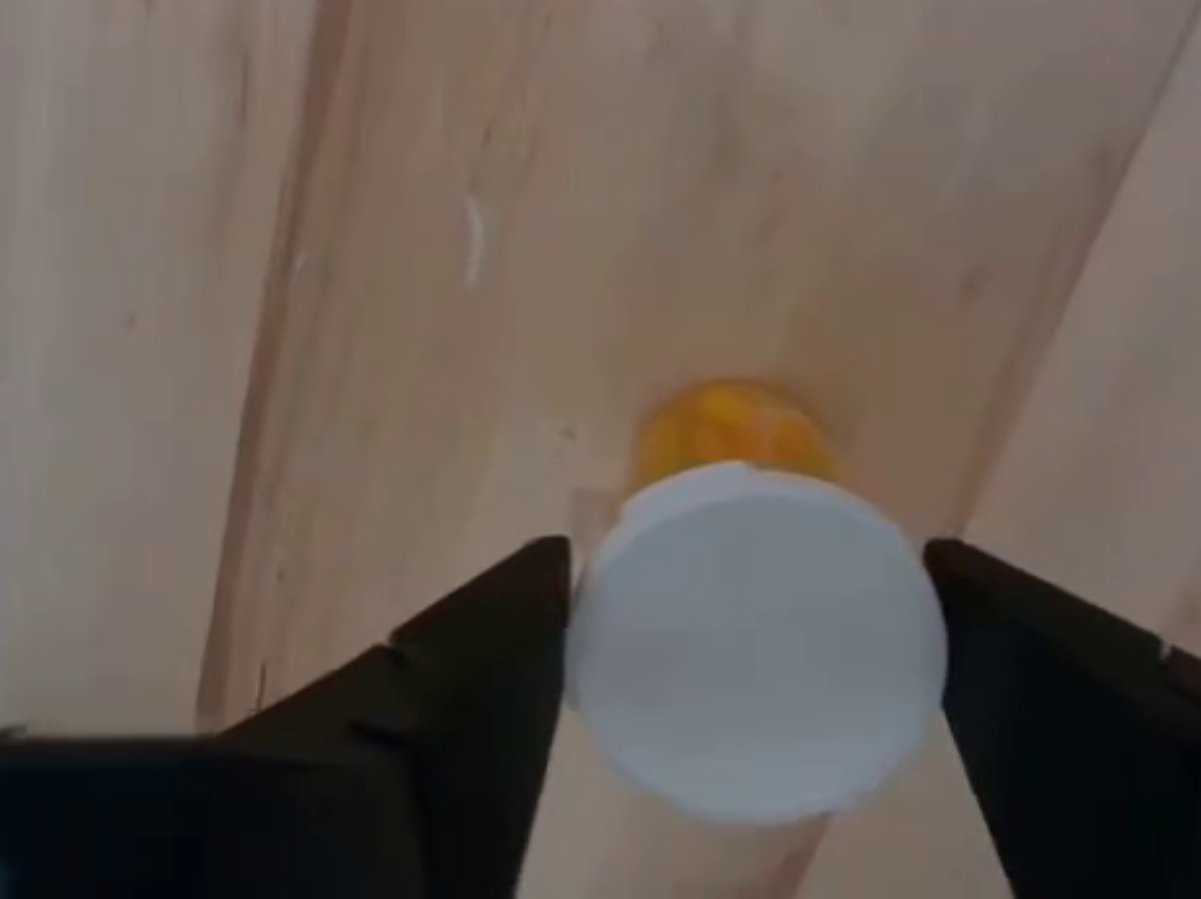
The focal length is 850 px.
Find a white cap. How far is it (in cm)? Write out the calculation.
Pixel: (756, 634)
Edges: (569, 643), (944, 643)
Apparent size = 944 − 569 = 375 px
Real size ≈ 4.1 cm
Depth = focal length × real size / apparent size = 850 × 4.1 / 375 = 9.3 cm
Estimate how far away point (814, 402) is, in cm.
15.7
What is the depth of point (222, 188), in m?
0.146
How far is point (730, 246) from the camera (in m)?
0.149
